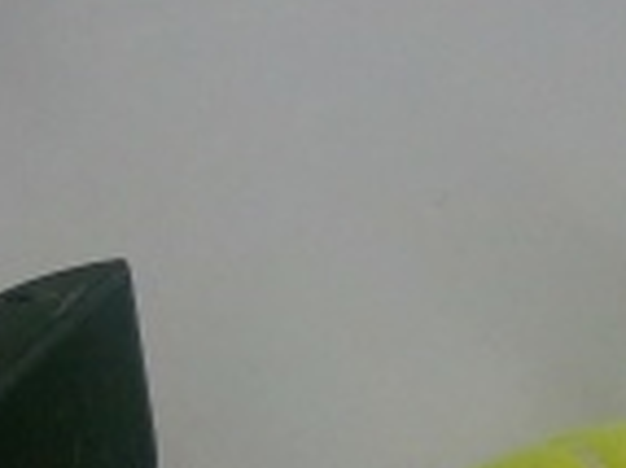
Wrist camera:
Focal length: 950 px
Q: Work out how far the surface at x=593, y=373 is from the surface at x=216, y=391.
A: 7.7 centimetres
Q: What's the distance from my viewpoint to the surface at x=137, y=448?
A: 9.4 centimetres
Q: Distance from camera: which is greater, the surface at x=107, y=387 or the surface at x=216, y=391?
A: the surface at x=216, y=391
Q: How far into the scene is the surface at x=593, y=373, counting from the camera?
A: 17.5 centimetres
Q: Which is at a greater distance from the camera, the surface at x=63, y=465 or the surface at x=540, y=264?
A: the surface at x=540, y=264
Q: Tell me the distance from the camera to the surface at x=111, y=286.
A: 9.2 centimetres
